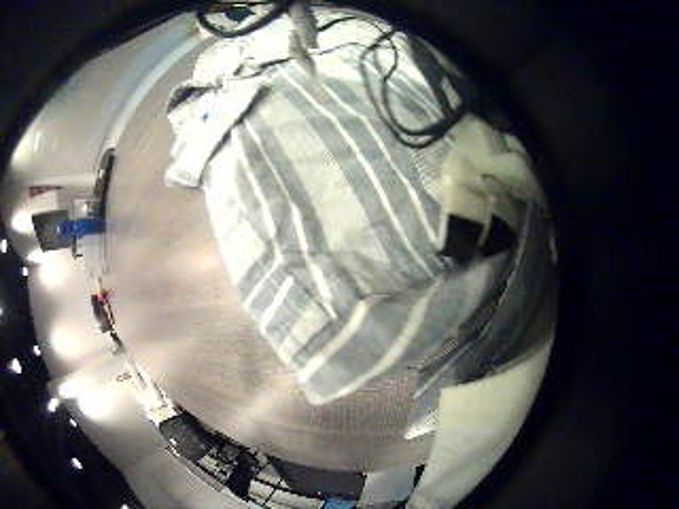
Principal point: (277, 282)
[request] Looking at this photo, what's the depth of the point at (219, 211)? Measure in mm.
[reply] 107 mm
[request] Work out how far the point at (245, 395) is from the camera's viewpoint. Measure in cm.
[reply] 14.0 cm
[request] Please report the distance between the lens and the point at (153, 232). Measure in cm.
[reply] 16.9 cm
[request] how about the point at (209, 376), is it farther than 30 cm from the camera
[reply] no
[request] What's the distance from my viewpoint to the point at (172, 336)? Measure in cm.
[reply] 18.6 cm
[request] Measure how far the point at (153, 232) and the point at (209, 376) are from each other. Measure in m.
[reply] 0.195 m
